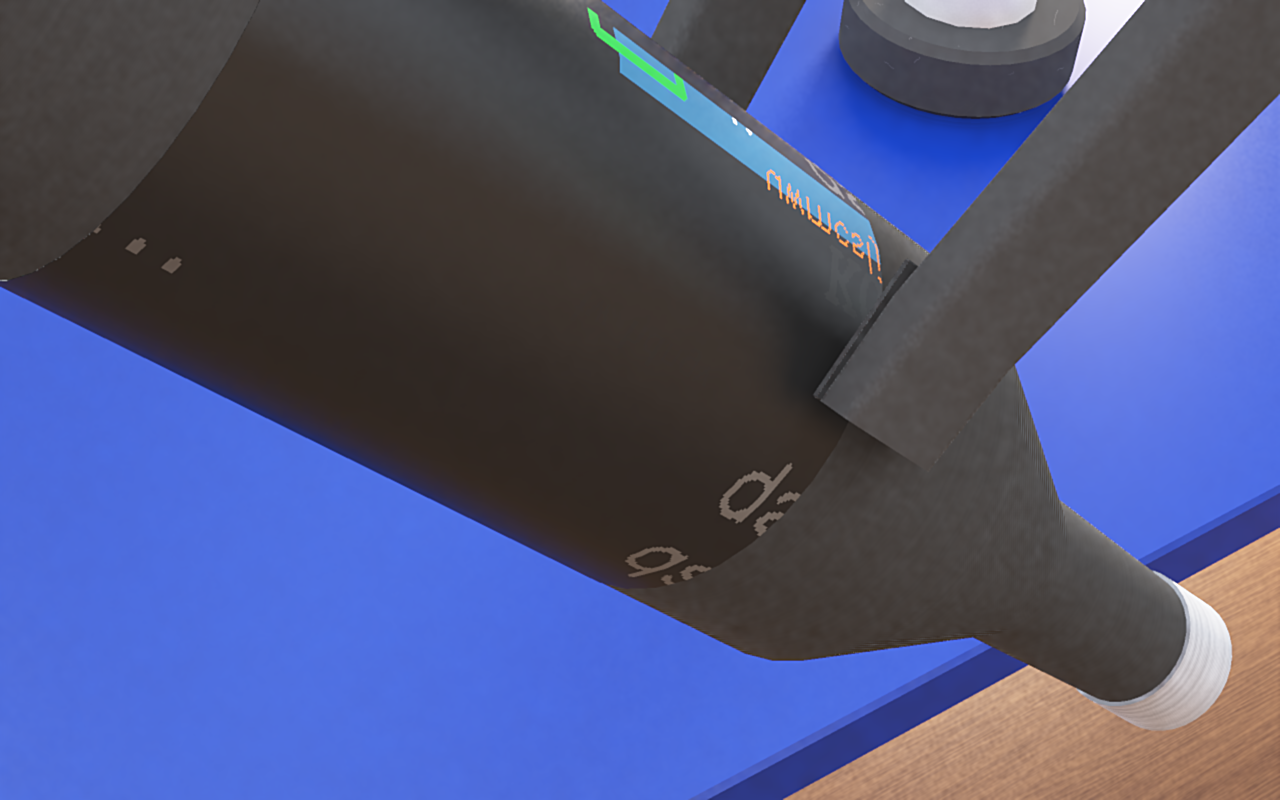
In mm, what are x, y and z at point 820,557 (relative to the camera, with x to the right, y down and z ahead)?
(28, 24, 287)

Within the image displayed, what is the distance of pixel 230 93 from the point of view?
8.30 inches

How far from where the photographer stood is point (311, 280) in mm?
228

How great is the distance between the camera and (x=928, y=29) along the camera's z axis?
2.686 ft

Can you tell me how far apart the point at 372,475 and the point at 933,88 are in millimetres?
319

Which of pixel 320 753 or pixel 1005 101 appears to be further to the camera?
pixel 1005 101

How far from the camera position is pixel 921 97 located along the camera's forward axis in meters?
0.825

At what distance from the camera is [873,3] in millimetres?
832

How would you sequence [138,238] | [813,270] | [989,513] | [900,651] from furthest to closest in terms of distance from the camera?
1. [900,651]
2. [989,513]
3. [813,270]
4. [138,238]

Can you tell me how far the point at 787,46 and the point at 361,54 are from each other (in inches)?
26.26

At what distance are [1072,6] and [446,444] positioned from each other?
64.9cm

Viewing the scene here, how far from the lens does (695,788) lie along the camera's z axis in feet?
1.875

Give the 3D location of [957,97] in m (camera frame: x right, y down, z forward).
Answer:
(0.139, -0.132, 0.820)

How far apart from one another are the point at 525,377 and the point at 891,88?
61.3 cm

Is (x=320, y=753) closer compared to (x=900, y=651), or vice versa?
(x=320, y=753)

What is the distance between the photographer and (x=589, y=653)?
1.991 feet

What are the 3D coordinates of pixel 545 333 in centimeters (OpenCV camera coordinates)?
(-1.2, -0.9, 24.4)

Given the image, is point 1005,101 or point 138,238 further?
point 1005,101

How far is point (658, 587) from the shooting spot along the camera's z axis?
29.1cm

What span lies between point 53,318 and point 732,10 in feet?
1.459

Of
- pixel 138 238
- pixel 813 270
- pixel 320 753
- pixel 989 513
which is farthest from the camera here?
pixel 320 753

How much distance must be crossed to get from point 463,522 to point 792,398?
1.269 ft

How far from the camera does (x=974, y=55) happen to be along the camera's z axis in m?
0.808
